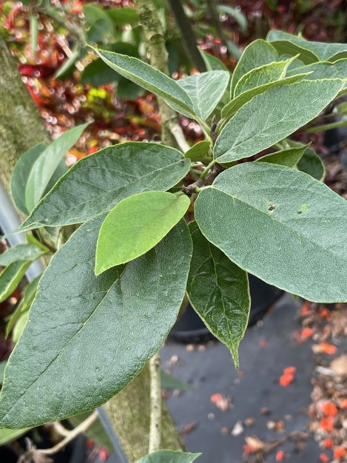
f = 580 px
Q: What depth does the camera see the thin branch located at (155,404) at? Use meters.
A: 0.476 meters
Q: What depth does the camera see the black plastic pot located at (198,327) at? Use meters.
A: 1.242 meters
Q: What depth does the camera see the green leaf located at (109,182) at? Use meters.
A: 0.374 meters
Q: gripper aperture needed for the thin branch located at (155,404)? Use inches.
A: 0.3 inches
